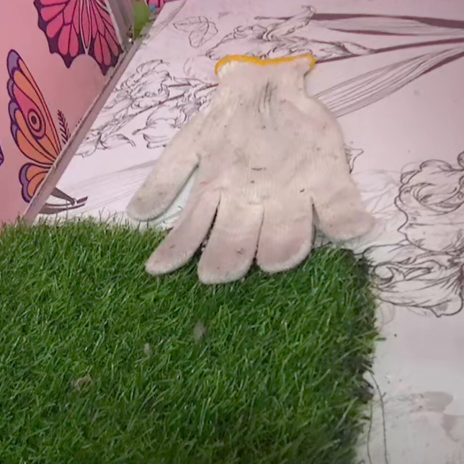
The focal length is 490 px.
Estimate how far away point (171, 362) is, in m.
0.243
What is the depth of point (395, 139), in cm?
30.2
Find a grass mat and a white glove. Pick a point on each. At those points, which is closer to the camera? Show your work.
Grass mat: at (101, 442), depth ≈ 23.1 cm
White glove: at (250, 181), depth ≈ 30.8 cm
Depths: 23.1 < 30.8
Closer: grass mat
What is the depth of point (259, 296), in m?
0.250
